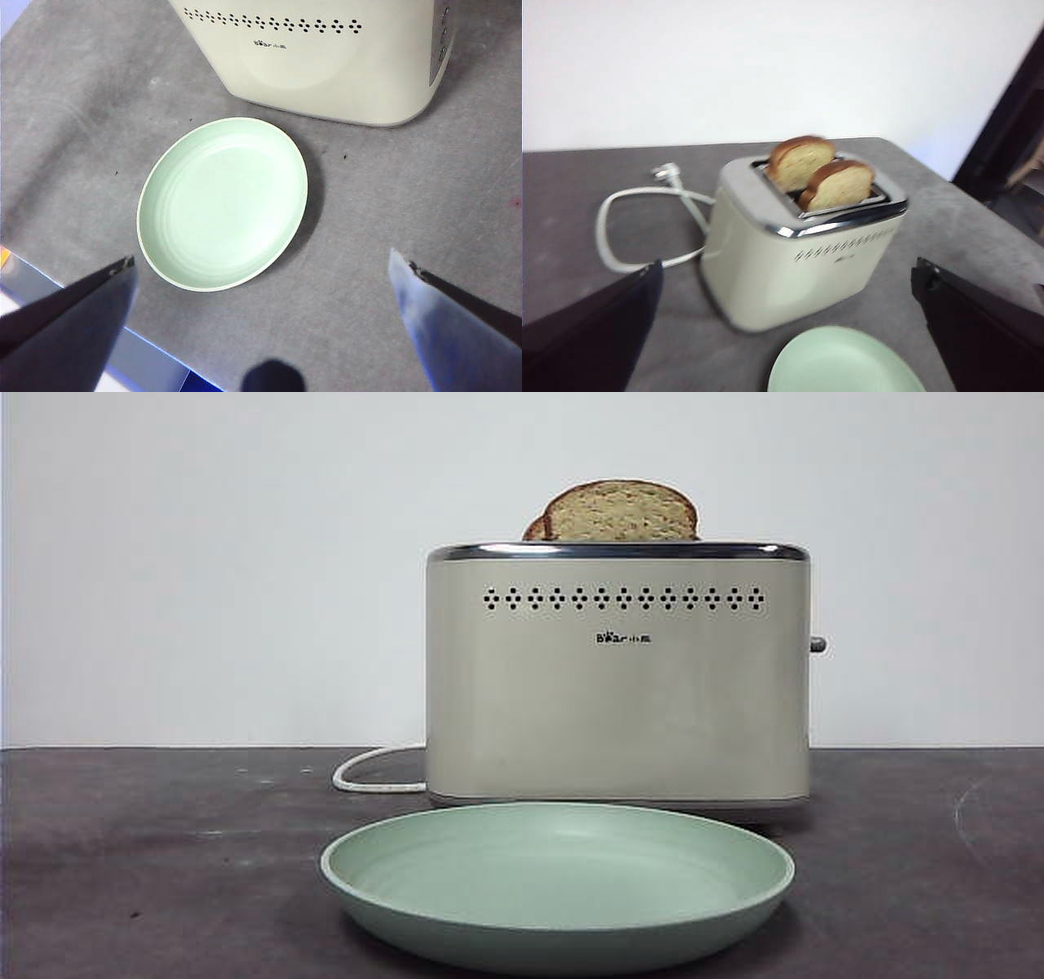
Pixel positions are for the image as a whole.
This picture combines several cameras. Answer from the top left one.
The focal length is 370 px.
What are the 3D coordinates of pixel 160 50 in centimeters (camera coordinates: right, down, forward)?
(-16.4, -22.1, 56.8)

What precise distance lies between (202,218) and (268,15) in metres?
0.222

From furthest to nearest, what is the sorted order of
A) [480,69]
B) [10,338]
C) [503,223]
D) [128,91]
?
[128,91] > [480,69] > [503,223] > [10,338]

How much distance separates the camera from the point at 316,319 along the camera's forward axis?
0.337m

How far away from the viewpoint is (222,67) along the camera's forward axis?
0.397 meters

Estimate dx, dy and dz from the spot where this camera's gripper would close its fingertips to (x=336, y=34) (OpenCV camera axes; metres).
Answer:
(0.052, -0.146, 0.142)

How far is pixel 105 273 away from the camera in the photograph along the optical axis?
4.30 inches

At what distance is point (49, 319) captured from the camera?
3.29 inches

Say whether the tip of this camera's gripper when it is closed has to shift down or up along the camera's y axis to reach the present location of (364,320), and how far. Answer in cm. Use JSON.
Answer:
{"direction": "down", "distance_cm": 8.5}

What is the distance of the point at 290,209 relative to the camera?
37.8 centimetres

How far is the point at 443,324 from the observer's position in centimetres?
10.2

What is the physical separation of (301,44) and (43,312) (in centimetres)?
27.4

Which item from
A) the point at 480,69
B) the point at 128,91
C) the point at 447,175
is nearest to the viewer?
the point at 447,175

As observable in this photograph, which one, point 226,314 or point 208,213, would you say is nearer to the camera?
point 226,314

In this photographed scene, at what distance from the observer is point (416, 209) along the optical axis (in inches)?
13.62

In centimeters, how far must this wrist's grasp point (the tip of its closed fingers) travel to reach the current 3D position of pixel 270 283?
24.0

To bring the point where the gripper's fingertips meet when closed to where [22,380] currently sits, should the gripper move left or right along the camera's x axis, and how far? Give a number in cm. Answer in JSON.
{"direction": "left", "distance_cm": 5.0}

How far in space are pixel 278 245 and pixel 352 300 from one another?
0.084 metres

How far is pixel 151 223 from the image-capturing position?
42.1 cm

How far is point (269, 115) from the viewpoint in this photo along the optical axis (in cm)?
44.8

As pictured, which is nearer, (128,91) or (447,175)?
(447,175)

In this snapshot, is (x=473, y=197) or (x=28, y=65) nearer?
(x=473, y=197)

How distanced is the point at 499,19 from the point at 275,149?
0.913 ft

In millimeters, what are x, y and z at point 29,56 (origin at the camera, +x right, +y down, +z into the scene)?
(-447, -260, 693)

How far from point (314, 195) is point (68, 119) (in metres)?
0.422

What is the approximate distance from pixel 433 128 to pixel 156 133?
34.3 centimetres

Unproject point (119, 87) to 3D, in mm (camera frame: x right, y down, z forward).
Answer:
(-227, -165, 566)
